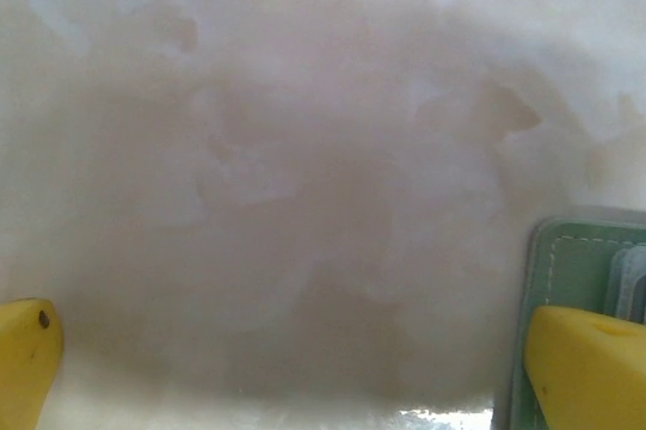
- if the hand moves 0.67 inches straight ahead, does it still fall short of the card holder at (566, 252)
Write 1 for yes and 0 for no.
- 0
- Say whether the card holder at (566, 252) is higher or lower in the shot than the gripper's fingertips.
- In the shot, the card holder at (566, 252) appears higher than the gripper's fingertips.
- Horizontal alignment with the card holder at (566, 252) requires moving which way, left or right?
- To reach the card holder at (566, 252), the hand has to go right.
